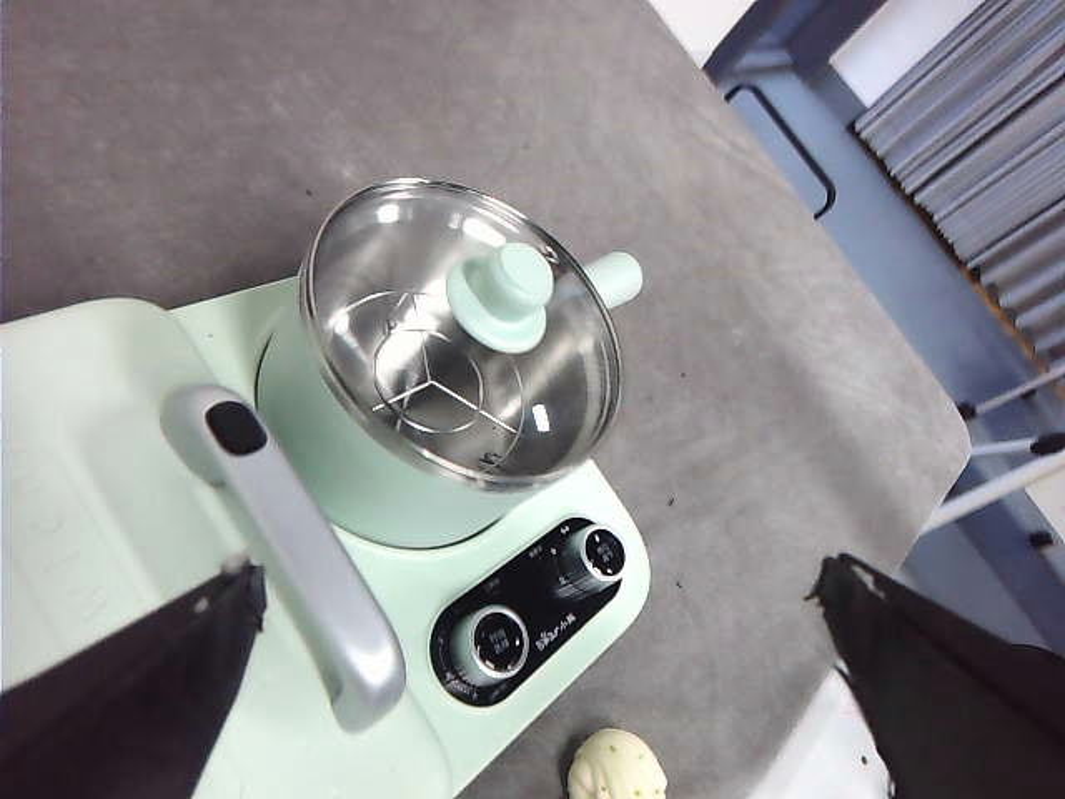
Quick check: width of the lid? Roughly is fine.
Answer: Around 15 cm
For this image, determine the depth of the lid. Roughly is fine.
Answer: Around 37 cm
